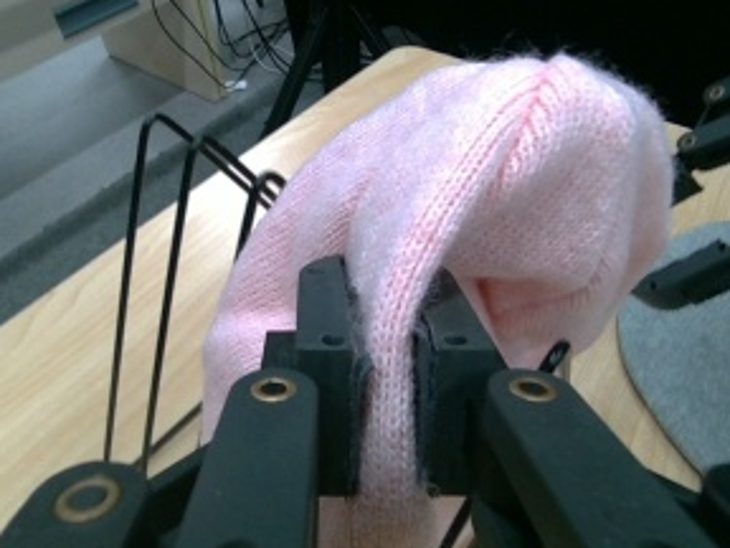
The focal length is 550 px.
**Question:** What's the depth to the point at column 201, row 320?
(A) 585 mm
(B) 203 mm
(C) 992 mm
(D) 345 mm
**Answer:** D

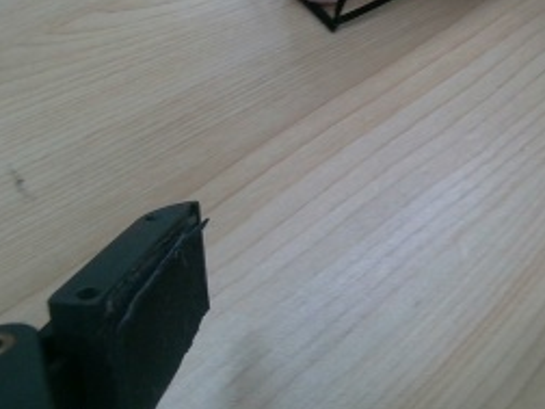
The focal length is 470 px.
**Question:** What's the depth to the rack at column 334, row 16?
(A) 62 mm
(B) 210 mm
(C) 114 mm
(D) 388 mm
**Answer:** B

